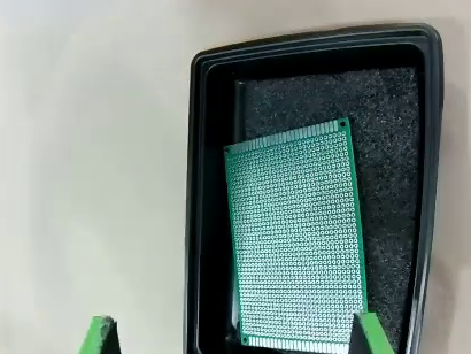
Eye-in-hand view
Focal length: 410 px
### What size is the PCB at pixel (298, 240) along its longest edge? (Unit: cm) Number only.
12.1

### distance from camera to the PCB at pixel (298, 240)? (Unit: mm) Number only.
217

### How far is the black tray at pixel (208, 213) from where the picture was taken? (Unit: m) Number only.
0.235

